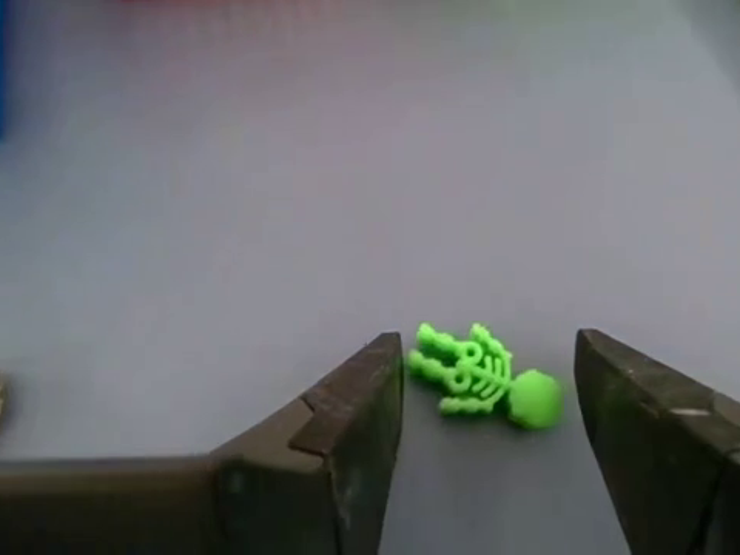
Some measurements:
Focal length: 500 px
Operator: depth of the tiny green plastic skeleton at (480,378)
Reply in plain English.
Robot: Its depth is about 10.8 cm.
